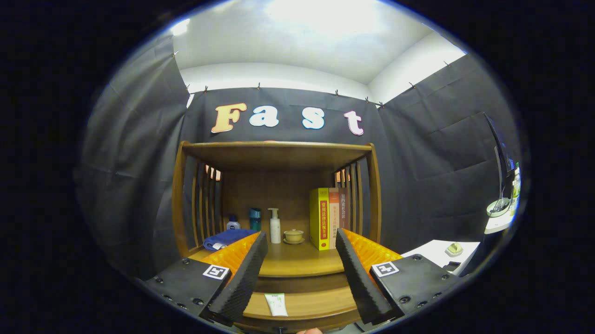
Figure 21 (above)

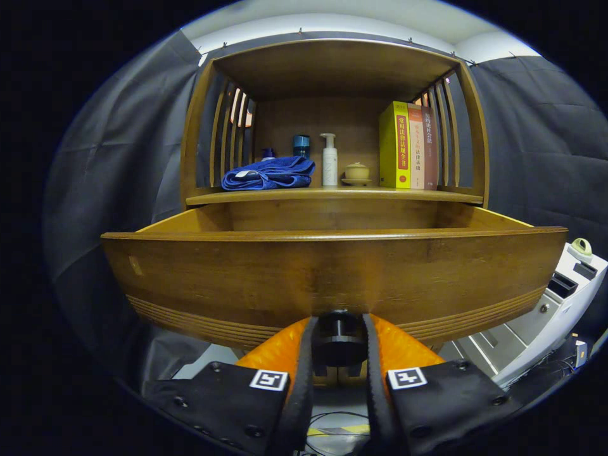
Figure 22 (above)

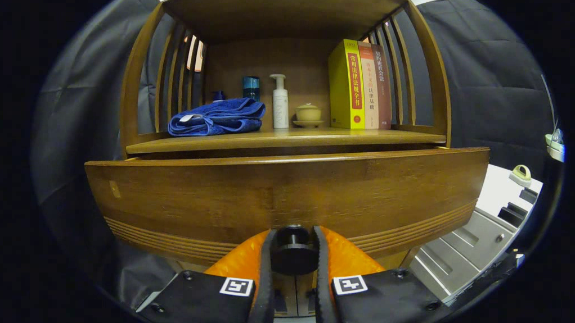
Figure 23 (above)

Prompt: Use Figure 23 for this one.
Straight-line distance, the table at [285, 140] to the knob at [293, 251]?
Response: 0.5 ft or so.

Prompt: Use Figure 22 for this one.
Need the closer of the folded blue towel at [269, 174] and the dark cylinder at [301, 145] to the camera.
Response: The folded blue towel is closer.

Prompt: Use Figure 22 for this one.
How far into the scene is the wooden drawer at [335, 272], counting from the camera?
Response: It's about 0.4 ft away.

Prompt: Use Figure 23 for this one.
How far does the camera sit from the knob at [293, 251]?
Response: About 0.3 ft from the camera.

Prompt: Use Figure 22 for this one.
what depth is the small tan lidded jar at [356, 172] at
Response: Estimated at 1.9 ft.

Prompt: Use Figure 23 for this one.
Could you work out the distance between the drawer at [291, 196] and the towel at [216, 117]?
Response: It comes to 0.8 ft.

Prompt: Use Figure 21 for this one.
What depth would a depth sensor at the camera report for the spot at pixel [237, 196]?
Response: 2.3 ft.

